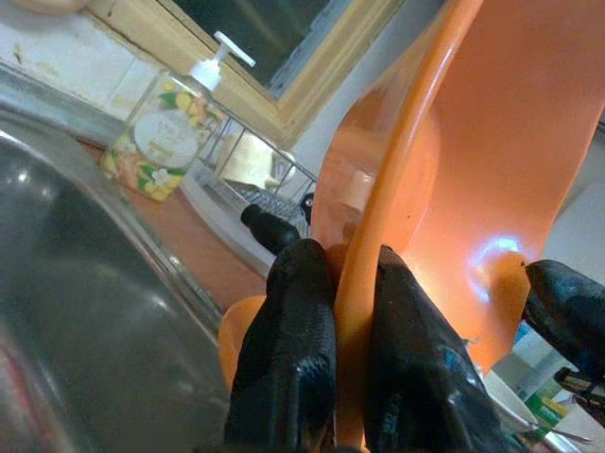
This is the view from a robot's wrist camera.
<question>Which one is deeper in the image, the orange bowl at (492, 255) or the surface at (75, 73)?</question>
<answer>surface at (75, 73)</answer>
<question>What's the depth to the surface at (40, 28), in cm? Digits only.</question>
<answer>35.5</answer>
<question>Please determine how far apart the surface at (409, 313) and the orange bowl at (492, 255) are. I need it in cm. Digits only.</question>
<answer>16.7</answer>
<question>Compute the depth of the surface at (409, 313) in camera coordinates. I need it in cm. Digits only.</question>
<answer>6.4</answer>
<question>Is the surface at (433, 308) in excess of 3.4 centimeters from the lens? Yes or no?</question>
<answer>yes</answer>
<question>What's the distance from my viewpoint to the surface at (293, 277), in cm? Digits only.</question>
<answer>7.1</answer>
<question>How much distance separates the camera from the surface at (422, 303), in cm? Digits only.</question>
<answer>6.7</answer>
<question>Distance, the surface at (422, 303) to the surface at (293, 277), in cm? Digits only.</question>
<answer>2.3</answer>
